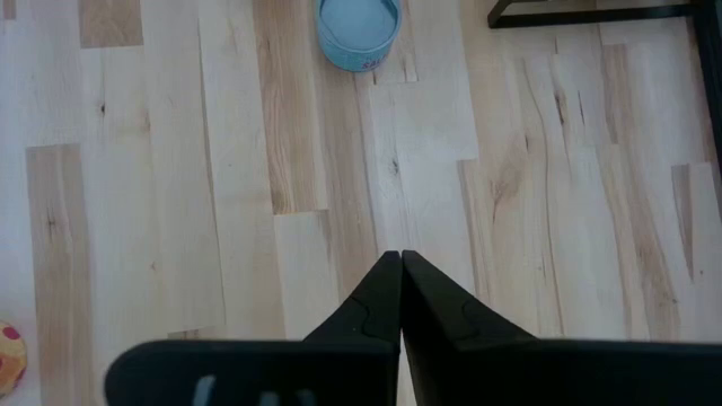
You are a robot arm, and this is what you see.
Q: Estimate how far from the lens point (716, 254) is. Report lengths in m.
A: 0.328 meters
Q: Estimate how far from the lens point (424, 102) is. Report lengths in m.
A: 0.320 meters
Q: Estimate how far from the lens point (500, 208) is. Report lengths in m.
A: 0.315 meters
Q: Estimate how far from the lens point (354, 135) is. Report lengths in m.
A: 0.311 meters
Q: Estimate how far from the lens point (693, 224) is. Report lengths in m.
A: 0.329 meters
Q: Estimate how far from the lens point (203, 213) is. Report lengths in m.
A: 0.293 meters
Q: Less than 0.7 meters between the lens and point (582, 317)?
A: Yes
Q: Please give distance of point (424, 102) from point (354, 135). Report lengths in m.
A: 0.070 meters
